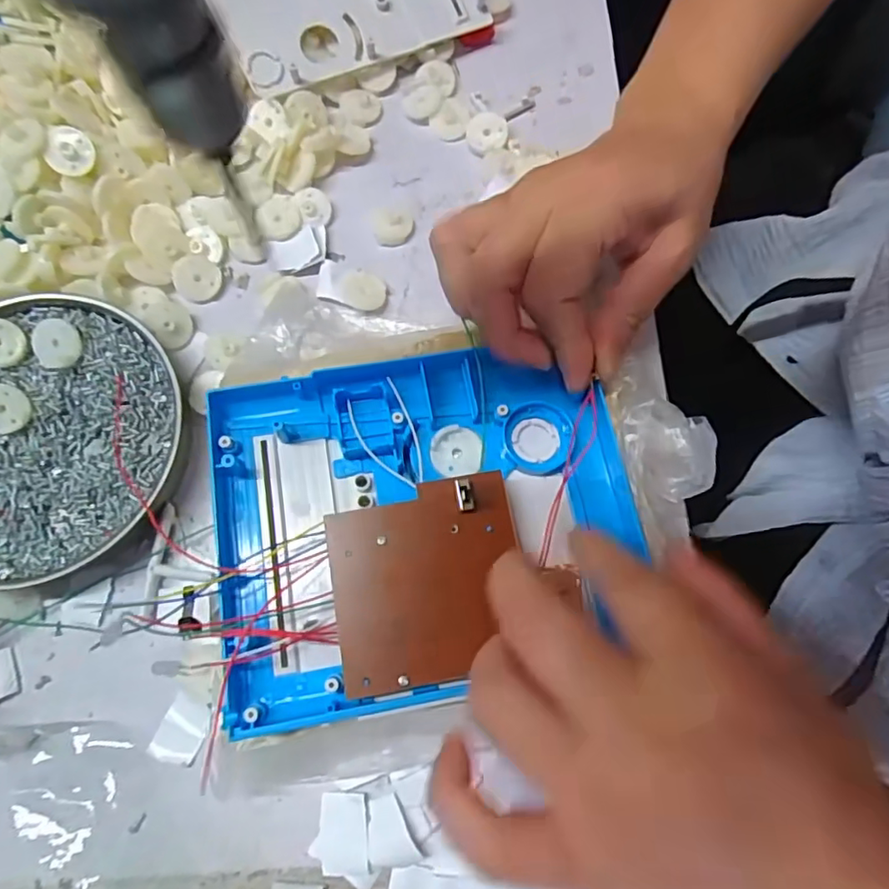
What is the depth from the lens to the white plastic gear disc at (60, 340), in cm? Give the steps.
Edges: (30, 343), (82, 343)
True size across the view ≈ 2.5 cm
Size in pixels = 82 - 30 = 52 px
Focal length ≈ 570 px
Distance = focal length · true size / size in pixels = 570 · 2.5 / 52 = 27.4 cm
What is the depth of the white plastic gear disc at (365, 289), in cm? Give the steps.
Edges: (337, 290), (388, 290)
True size across the view ≈ 2.6 cm
Size in pixels = 388 - 337 = 51 px
Distance = focal length · true size / size in pixels = 570 · 2.6 / 51 = 29.1 cm
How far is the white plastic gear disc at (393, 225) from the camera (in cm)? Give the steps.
Edges: (373, 228), (415, 228)
True size across the view ≈ 2.3 cm
Size in pixels = 415 - 373 = 42 px
Distance = focal length · true size / size in pixels = 570 · 2.3 / 42 = 31.2 cm
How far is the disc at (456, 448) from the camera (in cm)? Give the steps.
Edges: (429, 452), (483, 452)
True size across the view ≈ 2.3 cm
Size in pixels = 483 - 429 = 54 px
Distance = focal length · true size / size in pixels = 570 · 2.3 / 54 = 24.3 cm
